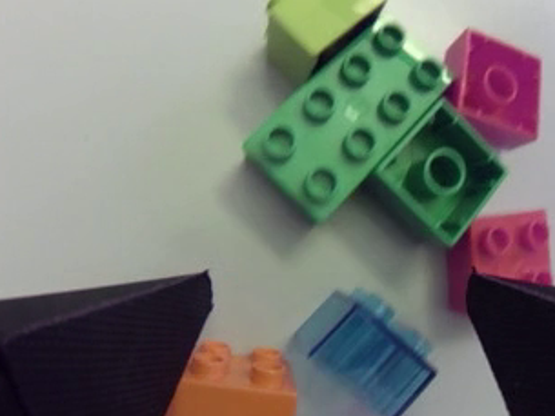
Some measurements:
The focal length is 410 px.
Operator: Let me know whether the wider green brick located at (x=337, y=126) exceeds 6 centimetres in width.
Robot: Nope.
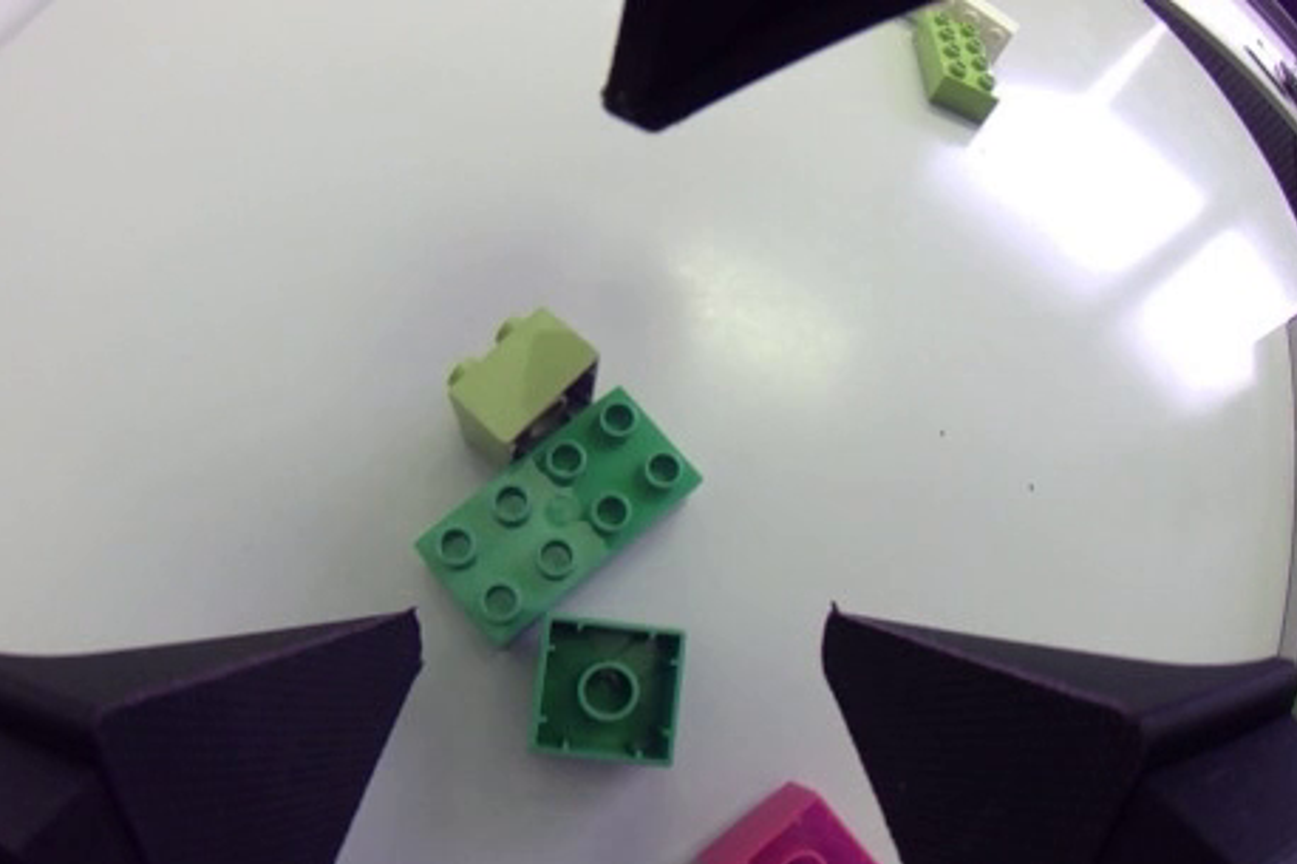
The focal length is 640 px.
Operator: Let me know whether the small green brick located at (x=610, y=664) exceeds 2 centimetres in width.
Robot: Yep.
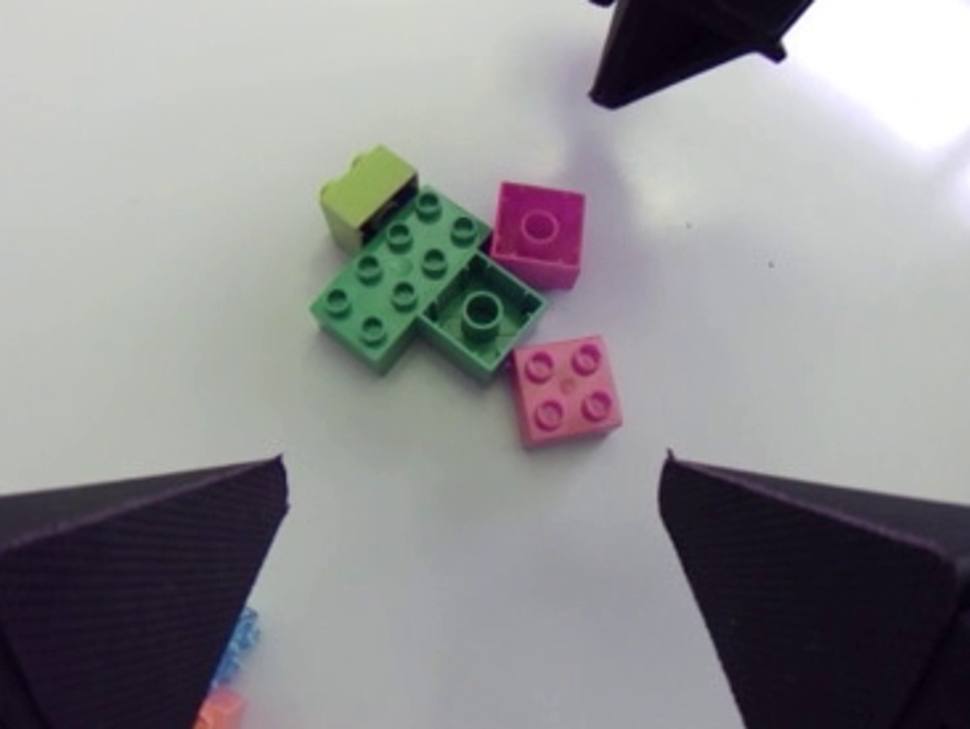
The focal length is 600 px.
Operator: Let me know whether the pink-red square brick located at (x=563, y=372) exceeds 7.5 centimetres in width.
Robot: Nope.
